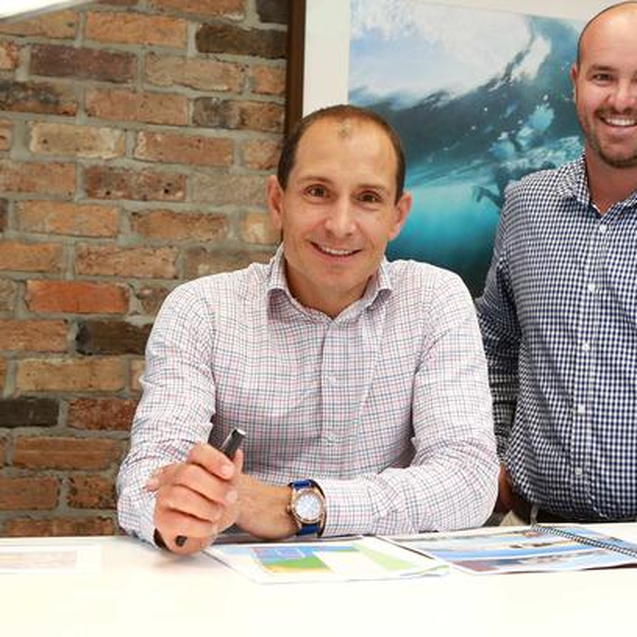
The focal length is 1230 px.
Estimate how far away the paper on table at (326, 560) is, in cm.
135.3
